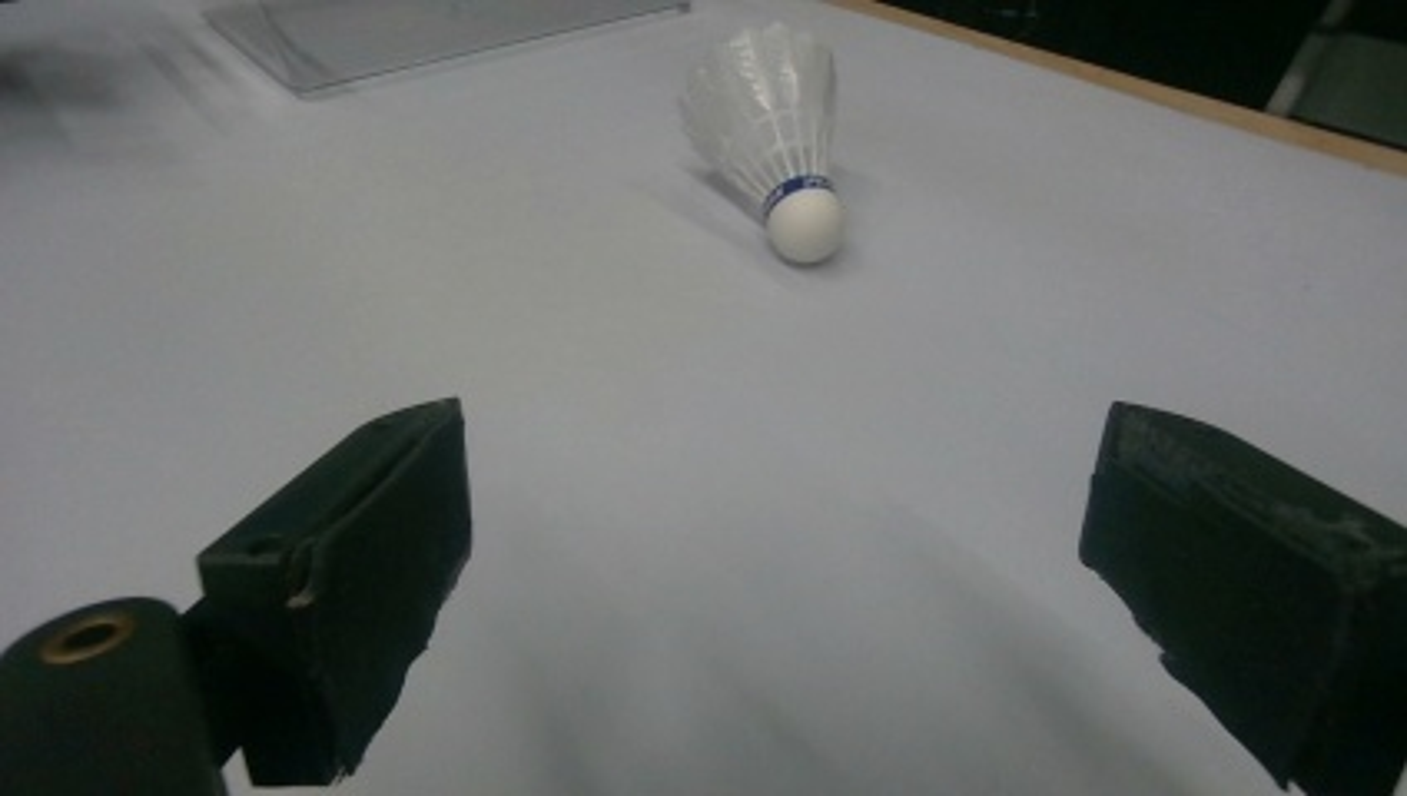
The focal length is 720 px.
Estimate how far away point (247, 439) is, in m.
0.185
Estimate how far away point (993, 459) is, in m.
0.186
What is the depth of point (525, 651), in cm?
14.6
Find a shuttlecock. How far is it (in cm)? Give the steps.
Location: (771, 137)
Opposite edges: (694, 151), (830, 141)
Size in pixels = sqrt((830 - 694)**2 + (151 - 141)**2) = 136 px
Actual size ~ 5.1 cm
Depth = focal length * actual size / size in pixels = 720 * 5.1 / 136 = 27.0 cm
